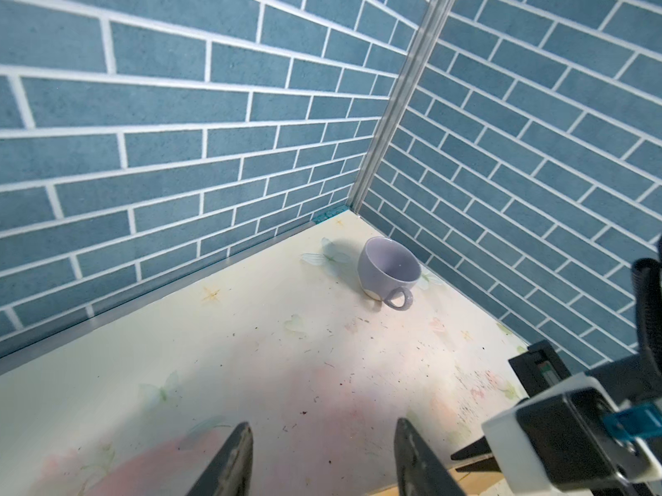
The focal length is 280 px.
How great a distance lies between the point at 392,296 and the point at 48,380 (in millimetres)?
484

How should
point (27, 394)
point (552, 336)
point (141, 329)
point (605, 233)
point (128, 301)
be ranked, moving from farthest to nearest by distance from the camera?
point (552, 336)
point (605, 233)
point (128, 301)
point (141, 329)
point (27, 394)

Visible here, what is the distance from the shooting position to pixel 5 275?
257 millimetres

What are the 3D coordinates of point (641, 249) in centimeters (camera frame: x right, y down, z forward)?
(56.2, 0.4, 52.8)

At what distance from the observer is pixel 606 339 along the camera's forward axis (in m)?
0.591

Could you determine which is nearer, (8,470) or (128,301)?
(8,470)

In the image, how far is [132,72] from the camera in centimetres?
25.8

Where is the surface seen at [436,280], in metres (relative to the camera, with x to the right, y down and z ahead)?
(0.255, 0.077, 0.681)

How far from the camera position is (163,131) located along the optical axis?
307 mm

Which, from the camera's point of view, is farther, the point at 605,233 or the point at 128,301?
the point at 605,233

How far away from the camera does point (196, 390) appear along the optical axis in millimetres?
321

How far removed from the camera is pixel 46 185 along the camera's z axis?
0.815ft

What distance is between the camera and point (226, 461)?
6.9 cm

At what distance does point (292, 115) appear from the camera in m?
0.452

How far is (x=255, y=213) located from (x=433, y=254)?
490mm

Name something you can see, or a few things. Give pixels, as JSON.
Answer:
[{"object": "lilac mug", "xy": [387, 270]}]

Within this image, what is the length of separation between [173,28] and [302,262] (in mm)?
372

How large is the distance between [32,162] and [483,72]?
0.708m
